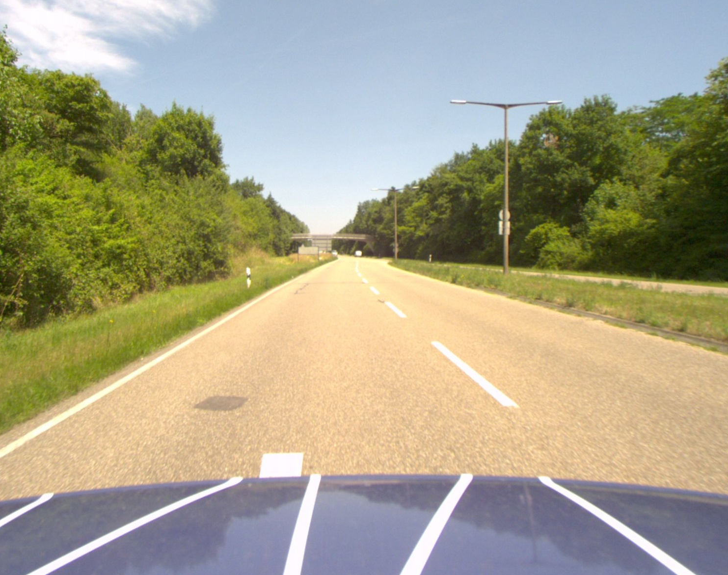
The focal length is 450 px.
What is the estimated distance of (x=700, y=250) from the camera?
27354 mm

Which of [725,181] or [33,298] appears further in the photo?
[725,181]

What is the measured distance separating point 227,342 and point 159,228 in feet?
42.1

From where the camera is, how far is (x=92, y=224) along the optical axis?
46.6 ft

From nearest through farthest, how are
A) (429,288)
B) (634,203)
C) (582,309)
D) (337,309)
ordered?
(582,309)
(337,309)
(429,288)
(634,203)

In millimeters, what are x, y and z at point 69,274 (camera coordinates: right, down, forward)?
(-7451, -313, 10484)

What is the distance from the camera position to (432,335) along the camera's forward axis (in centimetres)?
903

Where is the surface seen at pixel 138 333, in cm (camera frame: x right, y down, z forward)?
(-461, 92, 871)

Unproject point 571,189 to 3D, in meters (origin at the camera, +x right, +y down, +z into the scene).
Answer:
(20.30, -9.94, 46.57)

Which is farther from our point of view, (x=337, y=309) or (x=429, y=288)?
(x=429, y=288)

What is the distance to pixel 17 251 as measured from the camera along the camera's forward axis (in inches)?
345

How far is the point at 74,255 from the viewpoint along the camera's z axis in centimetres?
1232

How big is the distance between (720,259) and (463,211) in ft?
111

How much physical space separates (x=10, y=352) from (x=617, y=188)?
135 feet

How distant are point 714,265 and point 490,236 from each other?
91.5 ft

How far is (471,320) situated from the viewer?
36.1 ft

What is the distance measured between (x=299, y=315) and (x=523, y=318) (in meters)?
5.47

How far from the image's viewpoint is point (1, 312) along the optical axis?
9.12 meters

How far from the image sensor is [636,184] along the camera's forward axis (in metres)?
41.5

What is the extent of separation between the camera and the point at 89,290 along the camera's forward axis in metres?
11.5

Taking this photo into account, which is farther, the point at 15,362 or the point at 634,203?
the point at 634,203

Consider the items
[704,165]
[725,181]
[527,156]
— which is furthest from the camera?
[527,156]

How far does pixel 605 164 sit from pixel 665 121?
29631 mm
